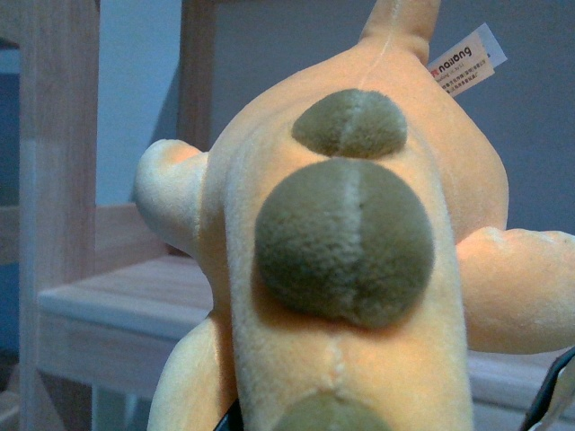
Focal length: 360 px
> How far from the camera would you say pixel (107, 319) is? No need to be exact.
Depth: 0.30 metres.
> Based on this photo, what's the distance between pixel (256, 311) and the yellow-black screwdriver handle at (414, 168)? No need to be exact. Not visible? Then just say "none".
none
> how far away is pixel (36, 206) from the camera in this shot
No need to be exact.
The camera is 0.29 metres from pixel (36, 206).
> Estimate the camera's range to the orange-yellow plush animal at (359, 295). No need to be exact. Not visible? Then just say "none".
The depth is 0.06 metres.
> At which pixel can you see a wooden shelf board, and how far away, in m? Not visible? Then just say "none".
(117, 301), 0.30 metres
